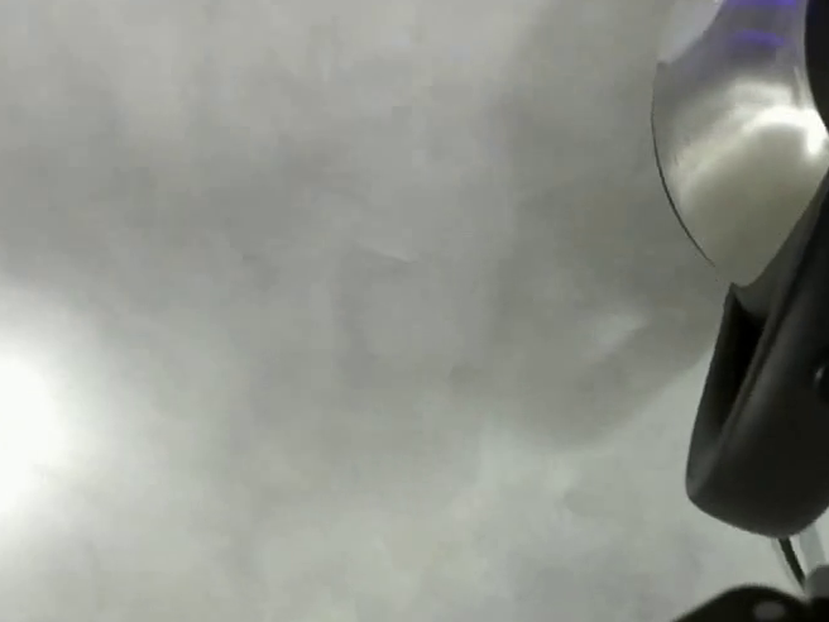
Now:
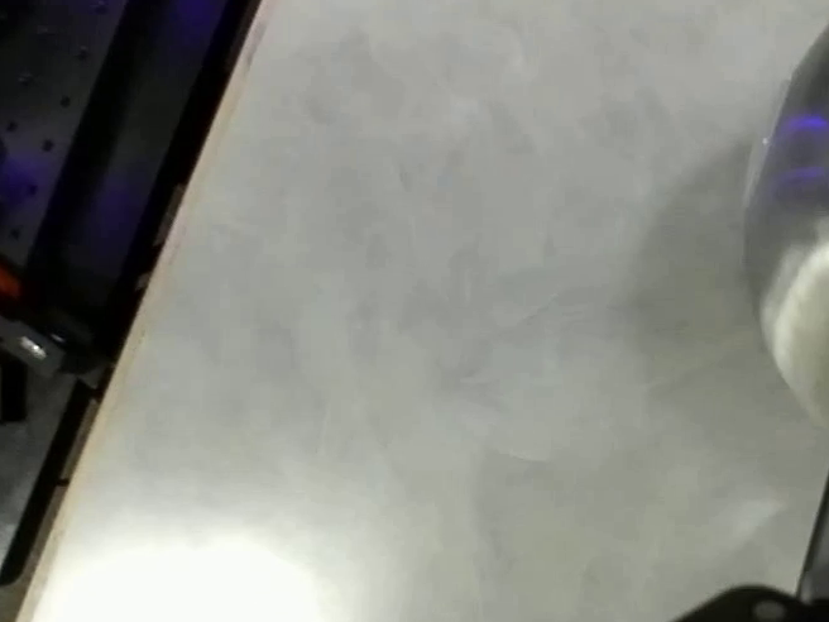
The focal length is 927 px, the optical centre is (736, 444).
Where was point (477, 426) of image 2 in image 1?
[336, 217]
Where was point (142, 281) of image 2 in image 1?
out of view
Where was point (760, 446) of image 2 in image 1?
[628, 264]
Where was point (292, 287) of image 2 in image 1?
[109, 37]
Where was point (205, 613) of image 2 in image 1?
[18, 392]
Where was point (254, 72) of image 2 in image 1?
out of view
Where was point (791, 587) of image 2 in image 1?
[649, 395]
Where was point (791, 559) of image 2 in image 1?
[651, 370]
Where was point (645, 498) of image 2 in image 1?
[513, 305]
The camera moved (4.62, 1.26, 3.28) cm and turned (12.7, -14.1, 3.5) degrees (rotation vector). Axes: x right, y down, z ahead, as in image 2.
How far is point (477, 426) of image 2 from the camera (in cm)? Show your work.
Match in image 1: (336, 217)
Lens distortion: small
Without the rotation = (336, 217) rotated by (-12.7, 14.1, -3.5) degrees = (587, 452)
Shift in x = 587 - 477 = 110 px
Pixels from centre = 587 - 736 = -149 px
Depth = (focal length * move right - pixels from centre * move ahead) / shift = (927 * 4.62 - (-149) * 3.28) / 110 = (4282.74 - (-488.72)) / 110 = 4771.46 / 110 = 43.4 cm
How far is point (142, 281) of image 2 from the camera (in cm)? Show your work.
Match in image 1: out of view, so can't triangulate
Estimated depth ~ 49.7 cm
